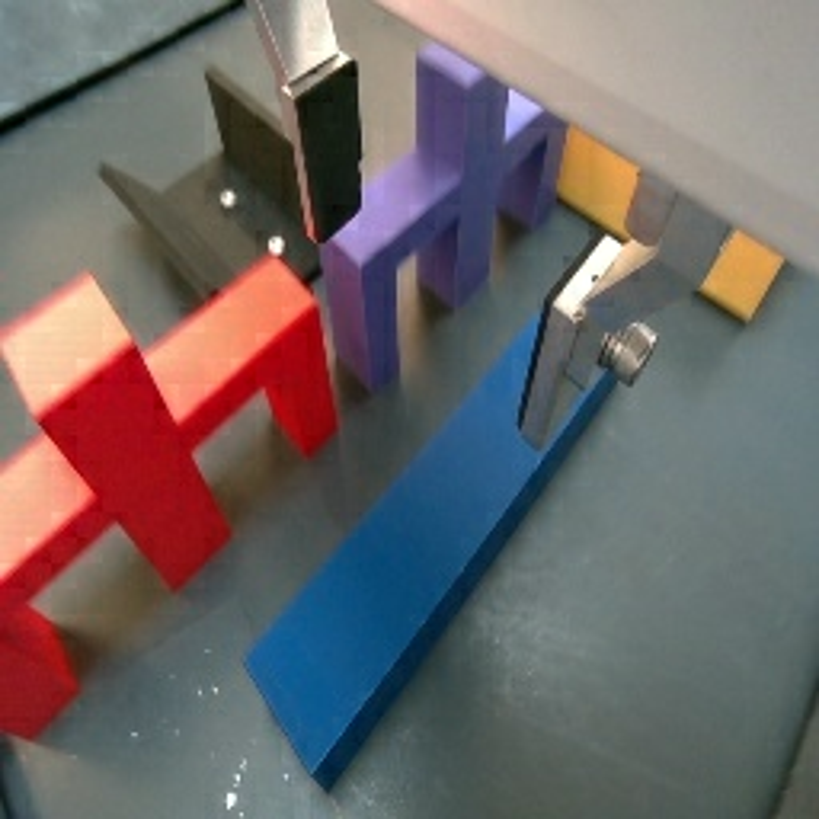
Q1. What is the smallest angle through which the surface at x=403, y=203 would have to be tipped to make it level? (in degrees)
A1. 1°.

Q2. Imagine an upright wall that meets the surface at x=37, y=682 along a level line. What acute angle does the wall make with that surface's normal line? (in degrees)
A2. 89°.

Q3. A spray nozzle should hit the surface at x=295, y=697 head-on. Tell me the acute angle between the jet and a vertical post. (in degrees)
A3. 0°.

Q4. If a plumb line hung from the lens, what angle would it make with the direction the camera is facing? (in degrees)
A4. 36°.

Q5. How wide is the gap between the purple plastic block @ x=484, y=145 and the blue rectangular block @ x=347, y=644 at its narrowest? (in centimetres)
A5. 5 centimeters.

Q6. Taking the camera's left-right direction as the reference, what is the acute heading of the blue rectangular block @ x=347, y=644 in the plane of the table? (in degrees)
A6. 45°.

